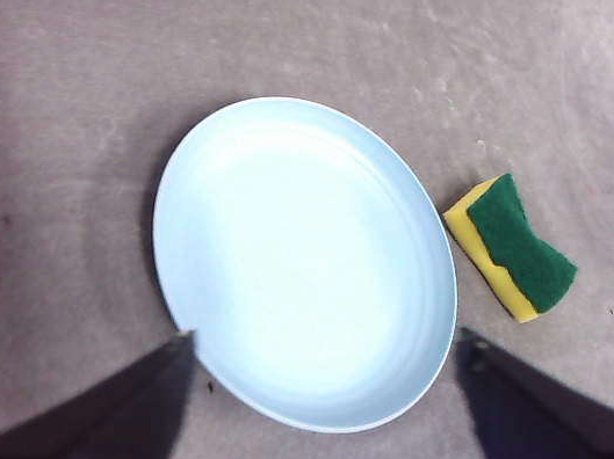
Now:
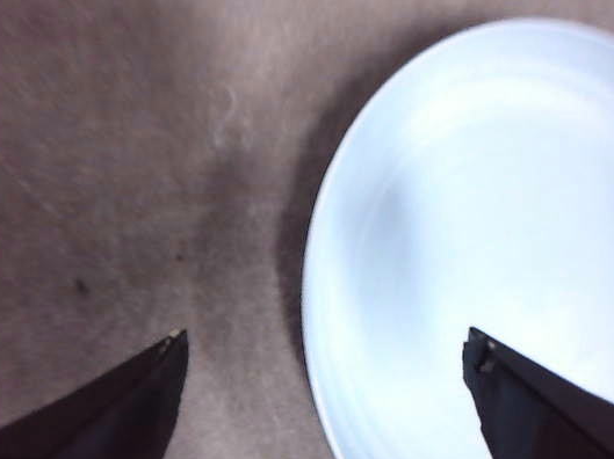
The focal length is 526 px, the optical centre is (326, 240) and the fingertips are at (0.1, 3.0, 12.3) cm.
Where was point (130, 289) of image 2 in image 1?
[39, 224]
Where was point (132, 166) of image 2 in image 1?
[46, 154]
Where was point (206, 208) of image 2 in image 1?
[92, 183]
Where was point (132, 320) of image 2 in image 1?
[39, 243]
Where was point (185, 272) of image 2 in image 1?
[76, 219]
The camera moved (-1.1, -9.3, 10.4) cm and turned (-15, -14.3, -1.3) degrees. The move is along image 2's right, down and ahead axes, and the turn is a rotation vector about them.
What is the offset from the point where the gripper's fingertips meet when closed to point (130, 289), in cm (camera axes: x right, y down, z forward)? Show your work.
Same point in image 1: (39, 224)
Lens distortion: small
Corrected for the turn = (39, 224) rotated by (15, 14.3, 1.3) degrees = (186, 85)
Parallax in y = 85 − 289 = -204 px
Pixels from centre = 85 − 240 = -155 px
Depth = (focal length × move down − pixels from centre × move ahead) ÷ parallax = (526 × (-9.3) − (-155) × 10.4) ÷ (-204) = (-4891.8 − (-1612)) ÷ (-204) = -3279.8 ÷ (-204) = 16.1 cm
Right of the camera = (x − centre x) × depth ÷ focal length = (130 − 326) × 16.1 ÷ 526 = -6.0 cm
Down from the camera = (y − centre y) × depth ÷ focal length = (289 − 240) × 16.1 ÷ 526 = 1.5 cm
Offset = (right, down, depth) − fingertips = (-6.0, 1.5, 16.1) − (0.1, 3.0, 12.3) = (-6.1, -1.5, 3.8) cm
If I closed now, would that point be between the fingertips? no
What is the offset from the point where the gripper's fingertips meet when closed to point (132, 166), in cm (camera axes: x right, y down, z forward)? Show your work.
Same point in image 1: (46, 154)
Lens distortion: small
Corrected for the turn = (46, 154) rotated by (15, 14.3, 1.3) degrees = (187, 13)
Parallax in y = 13 − 166 = -153 px
Pixels from centre = 13 − 240 = -227 px
Depth = (focal length × move down − pixels from centre × move ahead) ÷ parallax = (526 × (-9.3) − (-227) × 10.4) ÷ (-153) = (-4891.8 − (-2360.8)) ÷ (-153) = -2531 ÷ (-153) = 16.5 cm
Right of the camera = (x − centre x) × depth ÷ focal length = (132 − 326) × 16.5 ÷ 526 = -6.1 cm
Down from the camera = (y − centre y) × depth ÷ focal length = (166 − 240) × 16.5 ÷ 526 = -2.3 cm
Offset = (right, down, depth) − fingertips = (-6.1, -2.3, 16.5) − (0.1, 3.0, 12.3) = (-6.2, -5.3, 4.2) cm
If I closed now, would that point be between the fingertips? no
